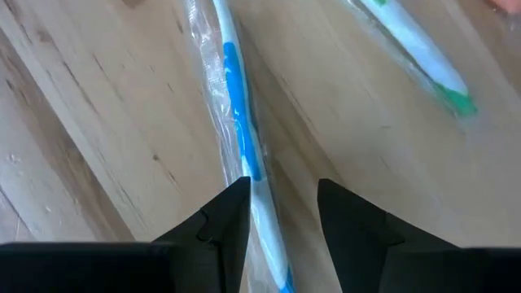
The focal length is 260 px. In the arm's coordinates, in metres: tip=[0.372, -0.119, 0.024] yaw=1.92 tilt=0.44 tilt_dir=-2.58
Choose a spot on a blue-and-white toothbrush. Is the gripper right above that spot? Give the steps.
Blue-and-white toothbrush: pixel (250, 150)
Going straight down, the gripper lands at: (287, 192)
Gap right in the picture ≈ -0.017 m
Gap up in the picture ≈ 0.019 m
Picture right, in the arm's axes = (cos(yaw), sin(yaw)) = (cos(1.92), sin(1.92)) = (-0.342, 0.940)
Picture up, in the arm's axes = (-sin(yaw), cos(yaw)) = (-0.940, -0.342)
Move = gap right × picture right + gap up × picture up = -0.017 × (-0.342, 0.940) + 0.019 × (-0.940, -0.342) = (-0.012, -0.022) m
Target = tip + move = (0.372, -0.119) + (-0.012, -0.022) = (0.360, -0.141) m
Length of the move = √((-0.012)² + (-0.022)²) = 0.025 m
Lined up (within 0.02 m)? 0.025 ≥ 0.02, so no
